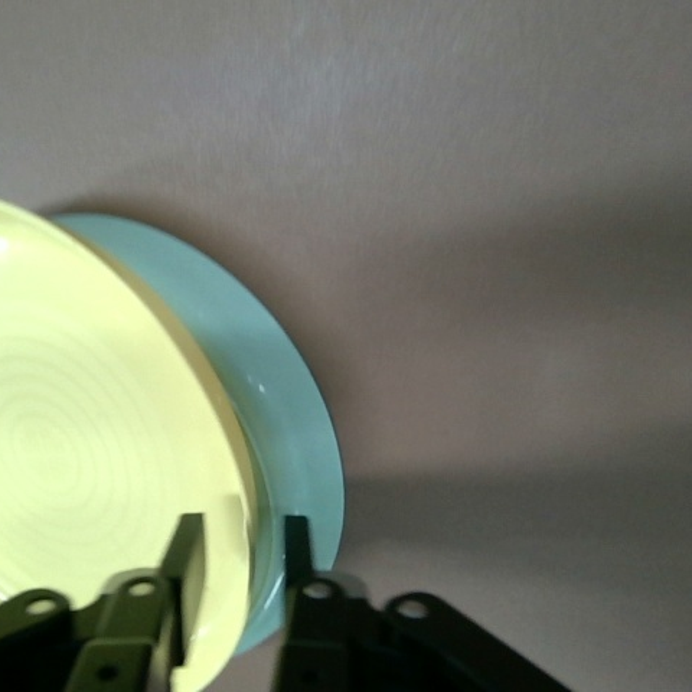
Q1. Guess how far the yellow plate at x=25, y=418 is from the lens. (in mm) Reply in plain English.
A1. Somewhere near 203 millimeters.

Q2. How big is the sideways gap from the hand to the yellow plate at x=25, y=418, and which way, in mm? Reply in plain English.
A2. Probably 83 millimeters to the left.

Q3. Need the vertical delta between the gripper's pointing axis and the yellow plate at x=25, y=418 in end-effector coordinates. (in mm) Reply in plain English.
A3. Nudge it 29 millimeters up.

